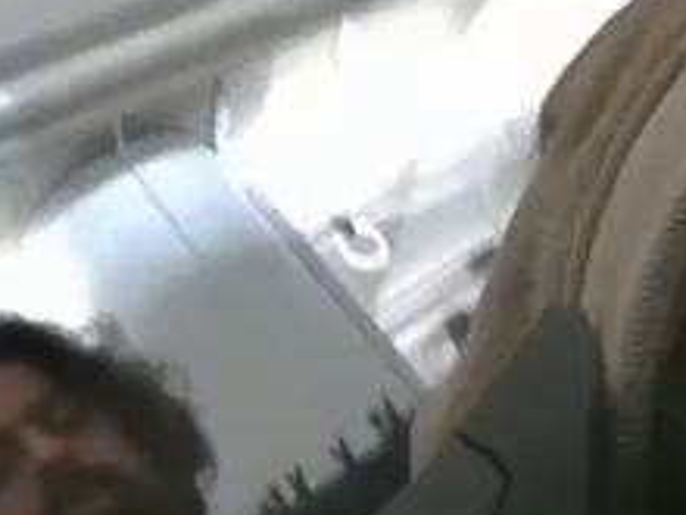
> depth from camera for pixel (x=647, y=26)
4.8 inches.
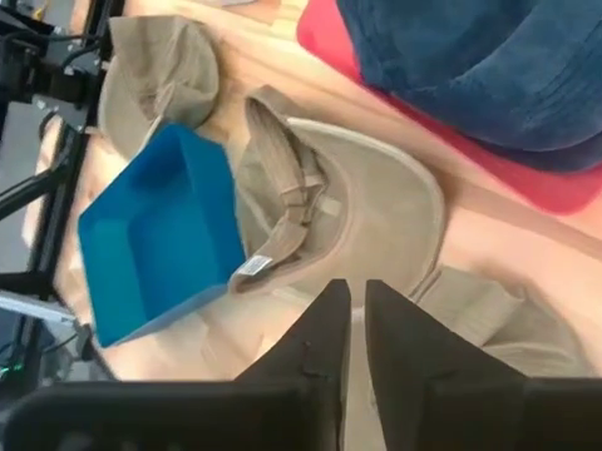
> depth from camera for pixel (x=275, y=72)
17.4 inches.
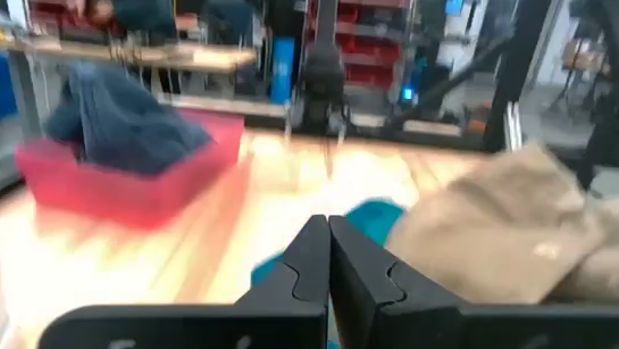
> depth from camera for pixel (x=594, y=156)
31.1 inches.
